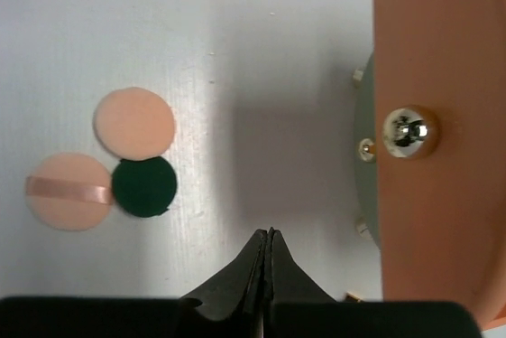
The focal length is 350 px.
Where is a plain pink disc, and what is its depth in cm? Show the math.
Pixel: (134, 125)
Edges: (95, 124), (174, 124)
Size in pixels = 174 - 95 = 79 px
Physical size ≈ 5.9 cm
Depth = focal length × physical size / size in pixels = 350 × 5.9 / 79 = 26.1 cm
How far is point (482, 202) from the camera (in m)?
0.13
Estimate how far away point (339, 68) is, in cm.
36.0
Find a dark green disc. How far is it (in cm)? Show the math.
Pixel: (144, 184)
Edges: (113, 190), (176, 184)
Size in pixels = √((176 - 113)² + (190 - 184)²) = 63 px
Physical size ≈ 4.9 cm
Depth = focal length × physical size / size in pixels = 350 × 4.9 / 63 = 27.2 cm
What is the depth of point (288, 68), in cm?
33.9
